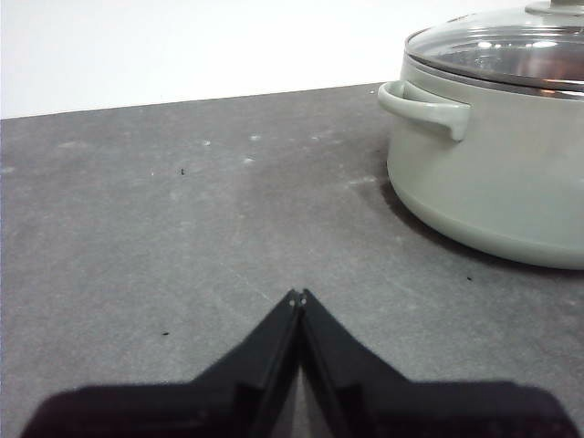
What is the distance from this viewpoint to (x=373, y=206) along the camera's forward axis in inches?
15.72

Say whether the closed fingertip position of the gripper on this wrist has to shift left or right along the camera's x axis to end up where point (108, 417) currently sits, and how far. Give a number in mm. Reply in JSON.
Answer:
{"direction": "left", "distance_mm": 24}

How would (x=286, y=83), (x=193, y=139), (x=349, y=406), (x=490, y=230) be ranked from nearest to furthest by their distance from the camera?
(x=349, y=406) < (x=490, y=230) < (x=193, y=139) < (x=286, y=83)

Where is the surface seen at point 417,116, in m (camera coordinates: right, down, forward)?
(0.078, -0.068, 0.271)

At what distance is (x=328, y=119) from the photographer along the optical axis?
60.7 cm

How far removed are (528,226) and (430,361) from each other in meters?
0.112

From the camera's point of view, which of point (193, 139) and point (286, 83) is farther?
point (286, 83)

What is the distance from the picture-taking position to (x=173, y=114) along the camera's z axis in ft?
2.122

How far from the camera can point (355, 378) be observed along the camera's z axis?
79 millimetres

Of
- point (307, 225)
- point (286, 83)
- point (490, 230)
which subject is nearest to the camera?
point (490, 230)

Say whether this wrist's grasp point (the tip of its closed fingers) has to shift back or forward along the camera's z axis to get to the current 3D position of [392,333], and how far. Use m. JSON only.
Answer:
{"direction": "forward", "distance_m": 0.135}

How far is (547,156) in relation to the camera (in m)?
0.249

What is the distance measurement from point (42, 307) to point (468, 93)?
326 millimetres

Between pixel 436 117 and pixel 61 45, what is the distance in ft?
2.009

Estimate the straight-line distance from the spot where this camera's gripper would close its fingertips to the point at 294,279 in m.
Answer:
0.183

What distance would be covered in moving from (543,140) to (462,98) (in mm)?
55

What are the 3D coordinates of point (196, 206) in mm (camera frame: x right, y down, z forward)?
(-101, -13, 410)

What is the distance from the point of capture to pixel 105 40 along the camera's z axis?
0.644m

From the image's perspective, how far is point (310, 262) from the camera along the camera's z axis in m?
0.331

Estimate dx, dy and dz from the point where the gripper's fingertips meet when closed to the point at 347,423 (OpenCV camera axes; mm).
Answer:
(8, 6, -66)

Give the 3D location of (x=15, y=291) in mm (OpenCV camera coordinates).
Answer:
(-214, 54, 314)

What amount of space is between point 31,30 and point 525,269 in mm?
715

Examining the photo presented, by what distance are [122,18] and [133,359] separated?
22.36 inches

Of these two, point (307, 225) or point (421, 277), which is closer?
point (421, 277)

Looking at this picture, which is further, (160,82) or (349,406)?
(160,82)

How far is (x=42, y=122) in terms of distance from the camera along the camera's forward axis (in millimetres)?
636

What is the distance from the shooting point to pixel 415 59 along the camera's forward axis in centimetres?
31.0
